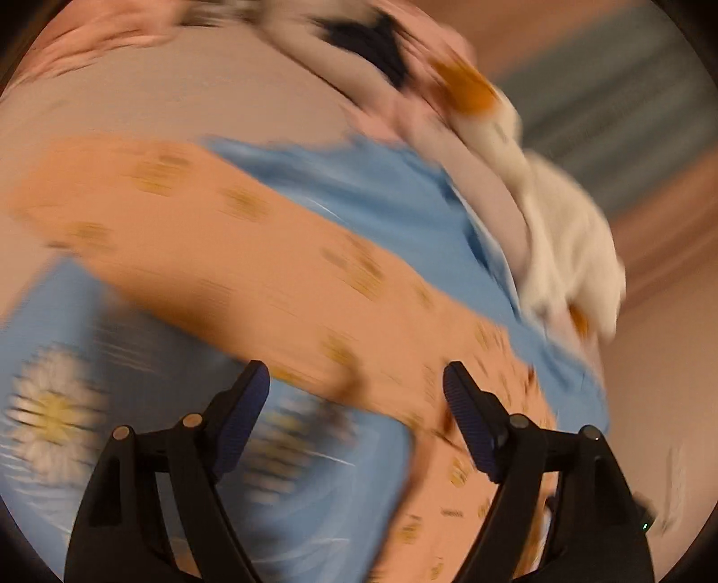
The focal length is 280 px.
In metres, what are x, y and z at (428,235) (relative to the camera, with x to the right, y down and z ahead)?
(0.074, -0.062, 0.286)

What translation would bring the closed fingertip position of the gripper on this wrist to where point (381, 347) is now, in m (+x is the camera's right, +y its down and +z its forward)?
(0.015, 0.004, 0.061)

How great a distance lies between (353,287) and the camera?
19.8 cm

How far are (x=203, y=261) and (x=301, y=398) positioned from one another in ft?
0.311

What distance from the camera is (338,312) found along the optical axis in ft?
0.597

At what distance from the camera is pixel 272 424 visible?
127 mm

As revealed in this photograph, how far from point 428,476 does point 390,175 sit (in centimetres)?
28.5

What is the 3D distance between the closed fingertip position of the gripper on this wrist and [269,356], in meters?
0.050

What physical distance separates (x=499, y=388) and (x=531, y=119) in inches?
41.97

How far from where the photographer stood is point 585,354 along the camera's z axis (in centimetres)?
43.9

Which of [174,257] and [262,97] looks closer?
[174,257]

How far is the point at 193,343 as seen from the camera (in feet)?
0.384

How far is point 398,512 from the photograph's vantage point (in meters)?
0.137

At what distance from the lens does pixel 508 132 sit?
1.153ft

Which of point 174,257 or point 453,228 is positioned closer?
point 174,257

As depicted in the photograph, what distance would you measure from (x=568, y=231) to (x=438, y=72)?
0.356m

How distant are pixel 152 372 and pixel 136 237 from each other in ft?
0.239

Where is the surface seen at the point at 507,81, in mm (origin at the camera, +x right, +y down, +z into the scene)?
(571, -816, 705)

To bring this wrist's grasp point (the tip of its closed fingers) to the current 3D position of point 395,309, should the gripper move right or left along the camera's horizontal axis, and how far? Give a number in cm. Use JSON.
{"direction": "right", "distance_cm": 2.8}

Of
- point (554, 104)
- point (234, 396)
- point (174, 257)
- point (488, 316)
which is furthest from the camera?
point (554, 104)

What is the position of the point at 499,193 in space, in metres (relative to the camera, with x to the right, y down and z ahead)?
(0.228, -0.162, 0.388)

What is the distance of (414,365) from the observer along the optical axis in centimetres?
20.4

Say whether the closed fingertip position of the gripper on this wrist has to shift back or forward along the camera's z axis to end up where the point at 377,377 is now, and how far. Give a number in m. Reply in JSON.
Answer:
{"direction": "forward", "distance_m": 0.048}

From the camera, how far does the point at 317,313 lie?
0.172 metres

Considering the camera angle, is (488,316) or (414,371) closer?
(414,371)

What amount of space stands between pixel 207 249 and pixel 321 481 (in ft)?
0.482

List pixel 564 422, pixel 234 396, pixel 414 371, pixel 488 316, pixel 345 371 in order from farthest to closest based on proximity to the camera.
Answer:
pixel 564 422 > pixel 488 316 > pixel 414 371 > pixel 345 371 > pixel 234 396
